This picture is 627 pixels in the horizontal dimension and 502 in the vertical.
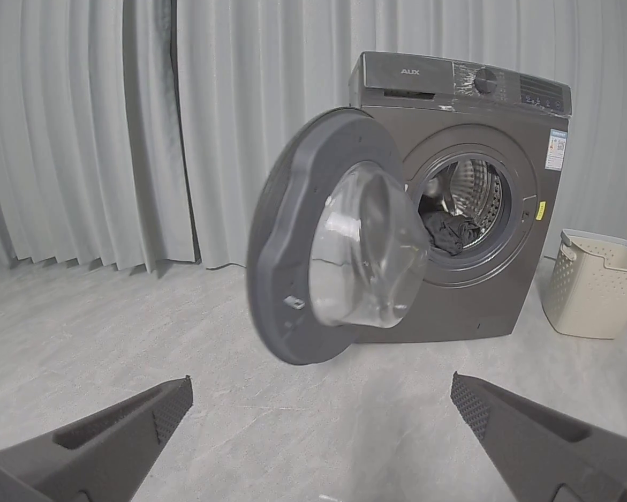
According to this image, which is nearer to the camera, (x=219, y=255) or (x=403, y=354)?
(x=403, y=354)

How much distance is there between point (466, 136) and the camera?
593 mm

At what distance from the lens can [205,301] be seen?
1.12 m

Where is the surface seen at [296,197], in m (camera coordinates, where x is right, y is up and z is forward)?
(-0.021, 0.064, 0.331)

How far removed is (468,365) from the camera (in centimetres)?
78.0

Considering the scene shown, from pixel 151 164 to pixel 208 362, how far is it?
0.90 m

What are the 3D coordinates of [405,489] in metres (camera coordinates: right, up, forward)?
(0.196, -0.517, 0.473)

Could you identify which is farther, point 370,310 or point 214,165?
point 214,165

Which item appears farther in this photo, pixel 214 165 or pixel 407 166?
pixel 214 165

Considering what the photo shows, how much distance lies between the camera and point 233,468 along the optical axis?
527mm

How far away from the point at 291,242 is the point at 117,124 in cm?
111.2

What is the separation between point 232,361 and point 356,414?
41.4 cm

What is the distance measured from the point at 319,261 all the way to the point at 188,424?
1.980 ft

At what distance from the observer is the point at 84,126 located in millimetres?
937

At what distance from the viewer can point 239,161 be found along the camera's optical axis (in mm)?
1125

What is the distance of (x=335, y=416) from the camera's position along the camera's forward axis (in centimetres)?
65.9

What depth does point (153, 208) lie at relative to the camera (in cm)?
121.3
